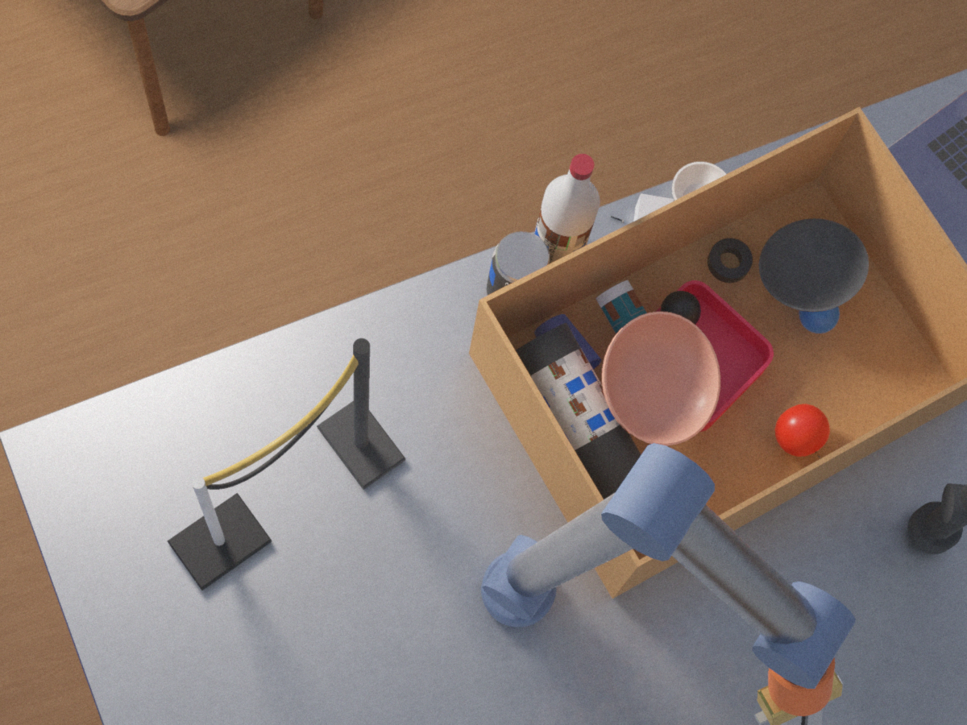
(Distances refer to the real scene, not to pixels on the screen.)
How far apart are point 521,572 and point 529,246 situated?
0.475m

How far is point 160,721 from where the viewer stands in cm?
221.8

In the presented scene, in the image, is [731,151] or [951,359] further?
[731,151]

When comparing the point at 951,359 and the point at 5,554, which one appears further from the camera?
the point at 5,554

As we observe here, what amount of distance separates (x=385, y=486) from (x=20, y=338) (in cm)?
101.0

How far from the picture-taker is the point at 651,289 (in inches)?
96.54

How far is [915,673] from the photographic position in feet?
7.569

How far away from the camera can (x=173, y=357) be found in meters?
3.047

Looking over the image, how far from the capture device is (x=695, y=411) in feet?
7.587

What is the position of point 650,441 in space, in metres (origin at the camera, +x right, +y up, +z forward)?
(0.222, -0.105, 2.253)

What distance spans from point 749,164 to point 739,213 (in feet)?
0.639

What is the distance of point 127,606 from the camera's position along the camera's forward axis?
7.419 ft

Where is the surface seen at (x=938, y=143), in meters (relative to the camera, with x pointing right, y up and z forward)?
(0.684, 0.329, 2.547)

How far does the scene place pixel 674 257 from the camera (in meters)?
2.470

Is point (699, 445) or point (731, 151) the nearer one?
point (699, 445)

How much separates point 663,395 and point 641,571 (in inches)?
10.52

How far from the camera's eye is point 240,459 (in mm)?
2334
